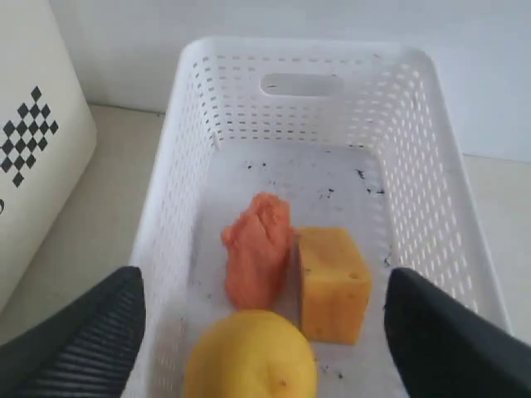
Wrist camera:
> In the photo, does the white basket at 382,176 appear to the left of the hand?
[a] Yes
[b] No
[b] No
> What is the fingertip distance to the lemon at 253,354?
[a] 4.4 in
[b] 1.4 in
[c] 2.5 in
[c] 2.5 in
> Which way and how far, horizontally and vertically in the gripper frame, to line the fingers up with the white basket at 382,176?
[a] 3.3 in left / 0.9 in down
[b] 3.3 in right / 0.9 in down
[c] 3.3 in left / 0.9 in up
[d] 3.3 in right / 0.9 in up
[b] 3.3 in right / 0.9 in down
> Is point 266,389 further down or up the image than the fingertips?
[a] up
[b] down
[b] down
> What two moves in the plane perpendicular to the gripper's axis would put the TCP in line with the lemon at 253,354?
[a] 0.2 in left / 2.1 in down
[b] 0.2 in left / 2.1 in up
[a] 0.2 in left / 2.1 in down
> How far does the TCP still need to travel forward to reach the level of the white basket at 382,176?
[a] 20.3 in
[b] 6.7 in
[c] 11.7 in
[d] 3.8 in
[b] 6.7 in
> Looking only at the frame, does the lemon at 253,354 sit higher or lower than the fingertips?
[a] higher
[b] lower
[b] lower
